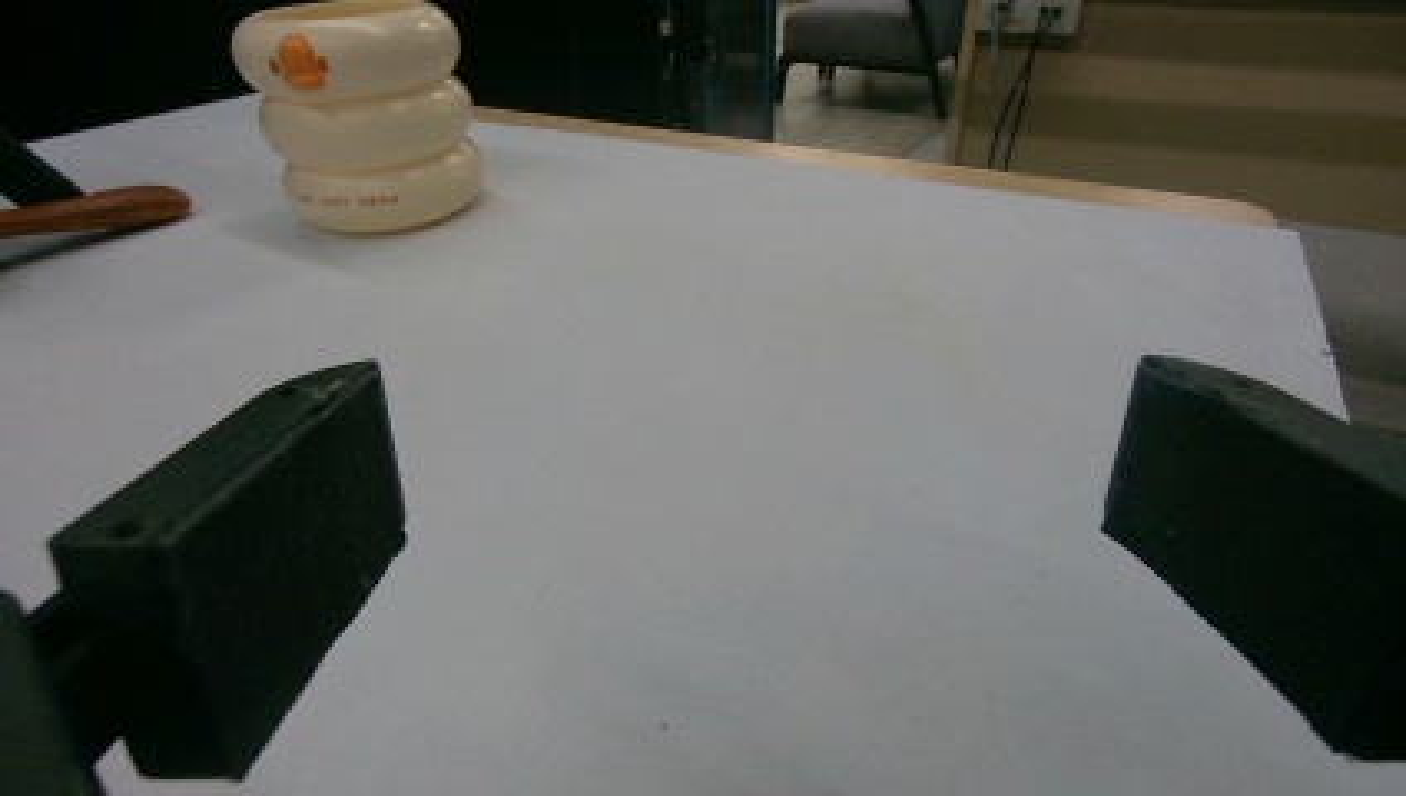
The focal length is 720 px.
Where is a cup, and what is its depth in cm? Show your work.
Pixel: (349, 61)
Opposite edges: (263, 131), (469, 95)
Apparent size = √((469 - 263)² + (131 - 95)²) = 209 px
Physical size ≈ 9.9 cm
Depth = focal length · physical size / apparent size = 720 · 9.9 / 209 = 34.1 cm
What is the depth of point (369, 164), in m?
0.348
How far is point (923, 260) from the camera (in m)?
0.325
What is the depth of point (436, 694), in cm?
15.4
